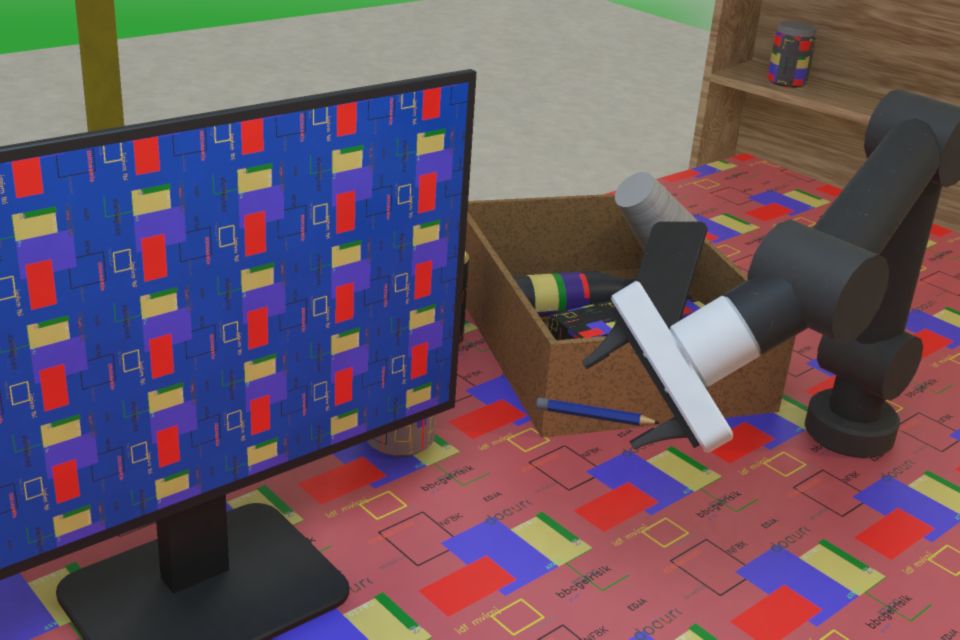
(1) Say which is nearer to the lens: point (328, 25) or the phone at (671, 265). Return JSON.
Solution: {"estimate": "phone at (671, 265)"}
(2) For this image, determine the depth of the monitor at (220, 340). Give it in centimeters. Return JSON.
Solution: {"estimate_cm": 93.1}
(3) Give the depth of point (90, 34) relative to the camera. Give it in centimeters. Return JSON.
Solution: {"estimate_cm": 367.2}
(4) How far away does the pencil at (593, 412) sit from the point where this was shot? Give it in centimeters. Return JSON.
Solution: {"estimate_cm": 97.8}
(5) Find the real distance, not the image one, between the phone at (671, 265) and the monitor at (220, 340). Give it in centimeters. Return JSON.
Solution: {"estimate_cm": 64.5}
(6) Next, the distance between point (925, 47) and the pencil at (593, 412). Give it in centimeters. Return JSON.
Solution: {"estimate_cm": 152.7}
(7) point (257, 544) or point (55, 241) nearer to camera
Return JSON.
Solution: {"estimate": "point (55, 241)"}
